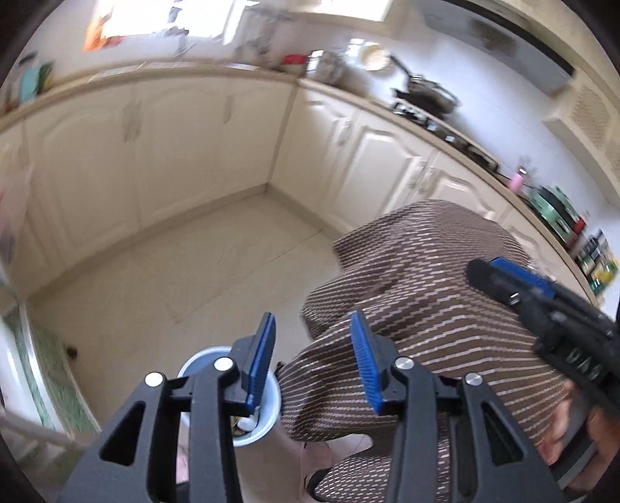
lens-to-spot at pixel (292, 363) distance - 0.430 meters
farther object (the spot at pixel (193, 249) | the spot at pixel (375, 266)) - The spot at pixel (193, 249)
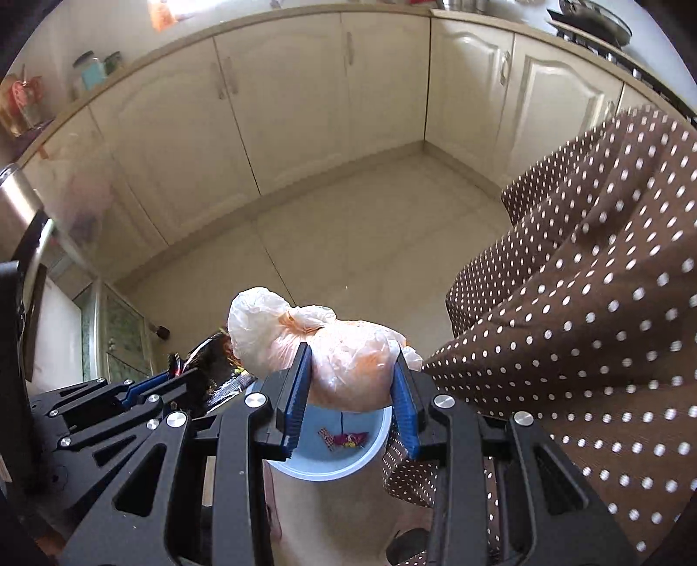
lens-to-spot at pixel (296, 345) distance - 0.135 meters
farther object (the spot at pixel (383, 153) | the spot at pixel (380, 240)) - The spot at pixel (383, 153)
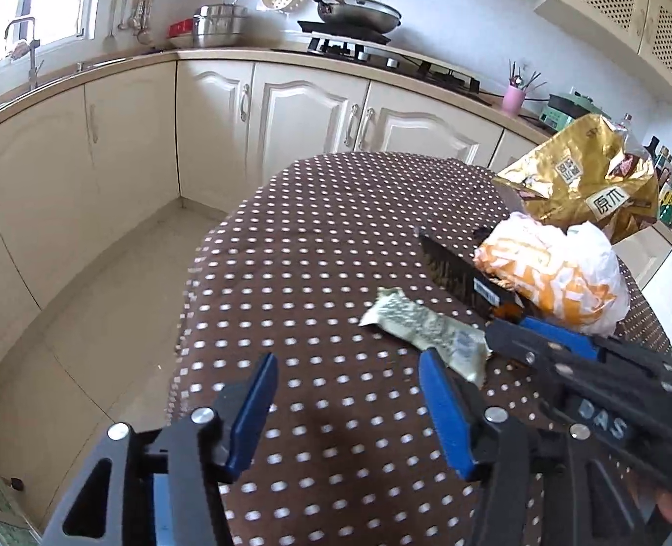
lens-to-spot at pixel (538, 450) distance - 0.057 meters
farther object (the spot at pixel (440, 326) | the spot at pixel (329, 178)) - The spot at pixel (329, 178)
